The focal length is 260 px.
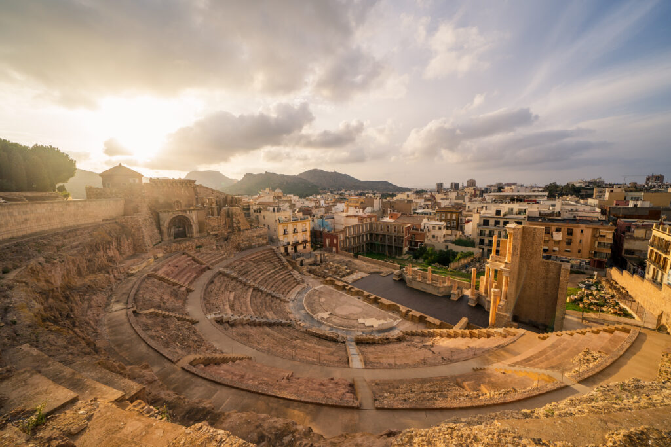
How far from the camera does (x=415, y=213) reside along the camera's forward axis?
216 feet

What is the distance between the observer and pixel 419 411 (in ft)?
27.5

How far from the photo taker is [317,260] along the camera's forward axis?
126 feet

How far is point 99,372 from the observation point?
280 inches

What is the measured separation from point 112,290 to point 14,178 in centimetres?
2268

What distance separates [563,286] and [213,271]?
29.9 metres

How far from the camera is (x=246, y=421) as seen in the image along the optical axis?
20.3 feet

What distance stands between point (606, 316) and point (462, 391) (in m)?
20.1

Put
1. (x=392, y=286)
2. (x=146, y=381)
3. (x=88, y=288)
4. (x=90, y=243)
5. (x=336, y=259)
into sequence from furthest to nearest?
(x=336, y=259) → (x=392, y=286) → (x=90, y=243) → (x=88, y=288) → (x=146, y=381)

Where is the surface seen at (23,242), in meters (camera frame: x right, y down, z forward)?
(-18.01, 1.10, 14.91)

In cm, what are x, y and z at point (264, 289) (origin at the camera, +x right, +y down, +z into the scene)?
(-713, 664, 2588)

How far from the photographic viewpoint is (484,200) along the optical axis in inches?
3091

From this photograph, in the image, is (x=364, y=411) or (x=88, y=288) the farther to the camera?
(x=88, y=288)

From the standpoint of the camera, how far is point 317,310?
23.8 meters

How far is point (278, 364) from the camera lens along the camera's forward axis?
12.1m

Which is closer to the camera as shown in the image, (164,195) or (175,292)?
(175,292)

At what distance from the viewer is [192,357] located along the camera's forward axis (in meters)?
10.6

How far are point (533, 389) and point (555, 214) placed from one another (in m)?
47.2

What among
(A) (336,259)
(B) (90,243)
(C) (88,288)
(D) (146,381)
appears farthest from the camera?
(A) (336,259)

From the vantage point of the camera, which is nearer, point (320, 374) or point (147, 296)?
point (320, 374)

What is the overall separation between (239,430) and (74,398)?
3.54 meters

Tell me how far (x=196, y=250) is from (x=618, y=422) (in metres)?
32.5

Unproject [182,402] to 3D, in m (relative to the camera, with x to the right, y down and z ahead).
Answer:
(-4.19, 4.91, 7.05)
